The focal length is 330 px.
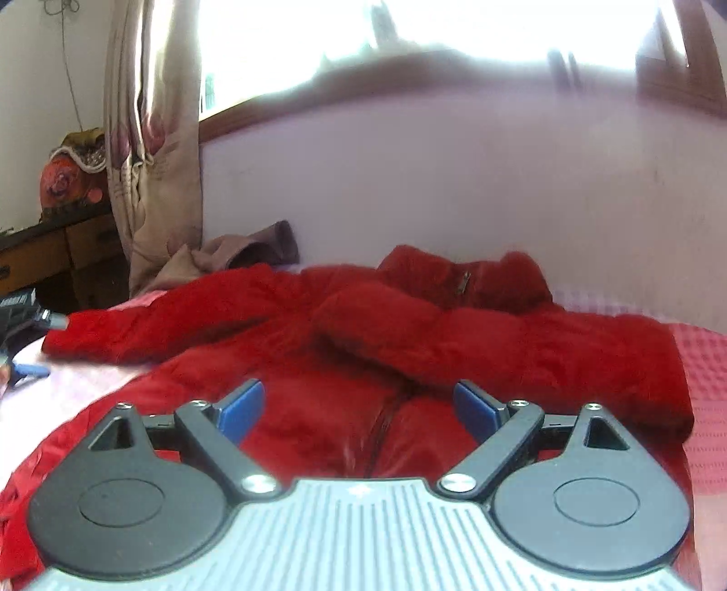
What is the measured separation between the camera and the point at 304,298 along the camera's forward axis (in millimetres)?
395

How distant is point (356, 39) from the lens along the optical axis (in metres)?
0.523

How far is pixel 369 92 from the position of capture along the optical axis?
18.37 inches

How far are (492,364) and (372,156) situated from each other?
0.392 meters

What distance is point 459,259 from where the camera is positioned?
46.8 cm

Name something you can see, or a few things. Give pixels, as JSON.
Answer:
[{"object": "window", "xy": [409, 27]}]

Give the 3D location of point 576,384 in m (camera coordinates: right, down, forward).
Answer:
(0.146, 0.058, 0.184)

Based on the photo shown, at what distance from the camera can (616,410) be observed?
16.5 centimetres

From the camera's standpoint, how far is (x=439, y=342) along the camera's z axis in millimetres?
251

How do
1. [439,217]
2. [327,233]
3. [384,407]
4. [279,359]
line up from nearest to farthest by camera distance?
[384,407], [279,359], [439,217], [327,233]

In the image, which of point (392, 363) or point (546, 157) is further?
point (546, 157)

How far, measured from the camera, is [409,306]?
0.982 ft

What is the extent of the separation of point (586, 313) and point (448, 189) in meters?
0.258

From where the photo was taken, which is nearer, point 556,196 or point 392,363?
point 392,363

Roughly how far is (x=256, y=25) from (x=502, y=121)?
2.200 feet

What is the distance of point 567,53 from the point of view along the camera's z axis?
30.2 cm

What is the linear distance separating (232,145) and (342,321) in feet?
1.842

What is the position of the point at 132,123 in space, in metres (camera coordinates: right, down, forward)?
(-0.538, -0.414, 0.592)
